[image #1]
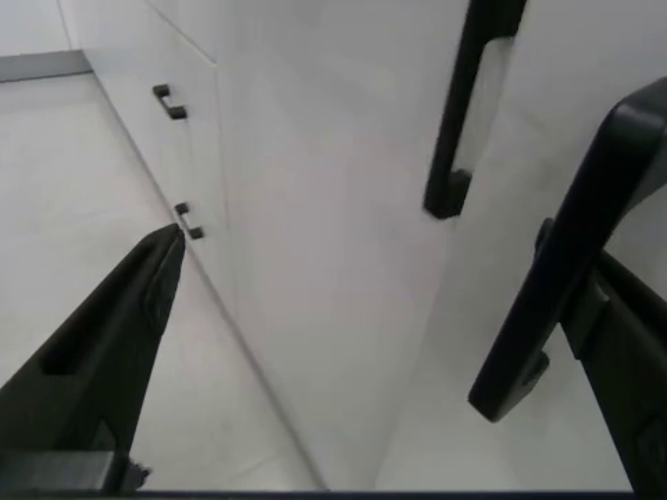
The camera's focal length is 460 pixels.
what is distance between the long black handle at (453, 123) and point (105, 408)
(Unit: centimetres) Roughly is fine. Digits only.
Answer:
15
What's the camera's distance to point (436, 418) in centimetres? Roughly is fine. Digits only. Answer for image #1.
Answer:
28
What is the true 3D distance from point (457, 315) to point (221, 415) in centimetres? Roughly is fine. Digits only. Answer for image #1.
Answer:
59
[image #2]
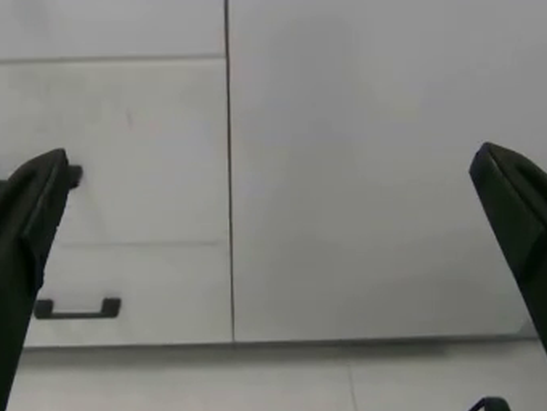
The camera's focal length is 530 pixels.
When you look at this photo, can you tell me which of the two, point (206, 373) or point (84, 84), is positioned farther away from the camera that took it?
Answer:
point (206, 373)
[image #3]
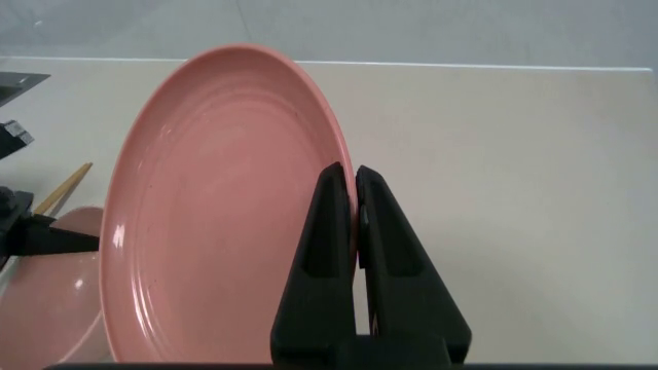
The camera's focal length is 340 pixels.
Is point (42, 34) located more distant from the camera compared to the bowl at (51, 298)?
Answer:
yes
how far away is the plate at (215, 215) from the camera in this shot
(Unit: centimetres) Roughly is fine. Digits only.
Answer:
17
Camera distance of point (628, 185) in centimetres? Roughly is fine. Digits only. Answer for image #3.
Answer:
32
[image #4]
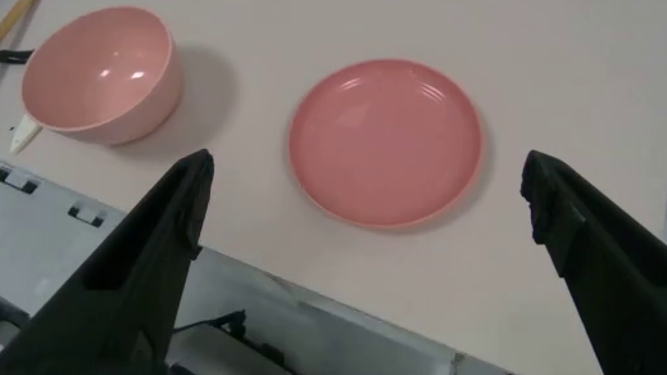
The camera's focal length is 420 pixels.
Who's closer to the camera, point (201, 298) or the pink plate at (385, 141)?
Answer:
pink plate at (385, 141)
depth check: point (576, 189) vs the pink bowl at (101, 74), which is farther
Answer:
pink bowl at (101, 74)
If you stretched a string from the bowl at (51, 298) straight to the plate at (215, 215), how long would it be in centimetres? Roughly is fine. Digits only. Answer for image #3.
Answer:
27
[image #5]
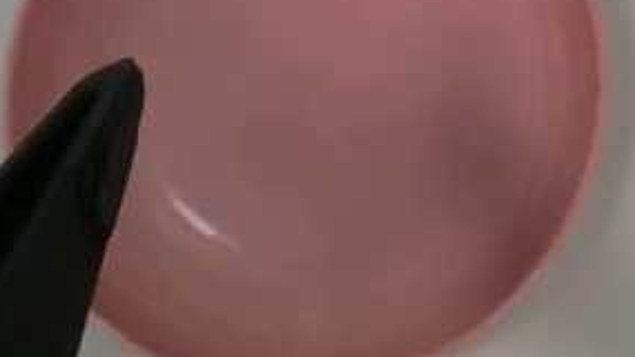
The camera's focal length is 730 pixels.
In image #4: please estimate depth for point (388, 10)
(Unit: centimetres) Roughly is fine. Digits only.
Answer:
44
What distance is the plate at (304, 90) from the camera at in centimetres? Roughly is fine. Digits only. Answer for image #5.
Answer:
22
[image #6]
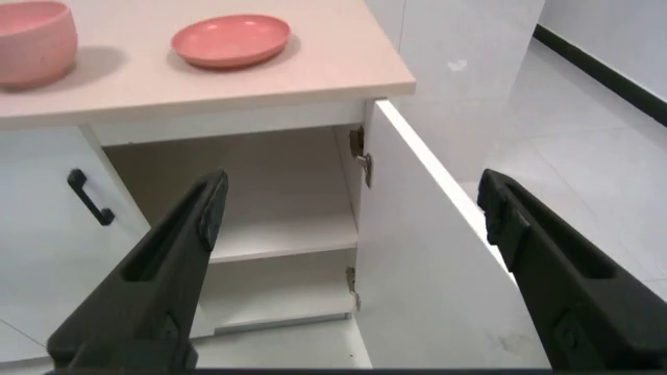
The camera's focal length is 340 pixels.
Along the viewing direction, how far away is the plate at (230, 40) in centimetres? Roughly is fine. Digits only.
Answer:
51
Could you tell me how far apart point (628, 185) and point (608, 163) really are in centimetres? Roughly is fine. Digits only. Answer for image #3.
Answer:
3
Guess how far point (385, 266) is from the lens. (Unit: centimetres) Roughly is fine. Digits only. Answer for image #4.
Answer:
34
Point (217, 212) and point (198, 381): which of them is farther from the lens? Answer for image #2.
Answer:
point (198, 381)
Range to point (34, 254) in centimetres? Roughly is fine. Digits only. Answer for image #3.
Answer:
32
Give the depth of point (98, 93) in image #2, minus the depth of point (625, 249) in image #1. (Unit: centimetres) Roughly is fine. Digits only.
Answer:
26
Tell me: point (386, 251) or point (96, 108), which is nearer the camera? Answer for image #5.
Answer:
point (96, 108)
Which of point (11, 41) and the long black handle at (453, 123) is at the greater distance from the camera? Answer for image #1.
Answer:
point (11, 41)
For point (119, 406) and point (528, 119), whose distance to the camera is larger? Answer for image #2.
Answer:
point (119, 406)
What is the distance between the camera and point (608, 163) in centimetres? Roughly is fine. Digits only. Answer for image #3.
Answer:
34
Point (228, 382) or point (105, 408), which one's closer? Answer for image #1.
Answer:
point (105, 408)
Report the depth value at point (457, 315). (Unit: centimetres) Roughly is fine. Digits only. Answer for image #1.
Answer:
23
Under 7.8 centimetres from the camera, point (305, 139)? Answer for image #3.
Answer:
no
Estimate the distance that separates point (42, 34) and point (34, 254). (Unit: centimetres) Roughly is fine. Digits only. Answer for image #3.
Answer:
88
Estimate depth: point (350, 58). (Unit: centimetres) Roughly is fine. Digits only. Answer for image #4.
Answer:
43
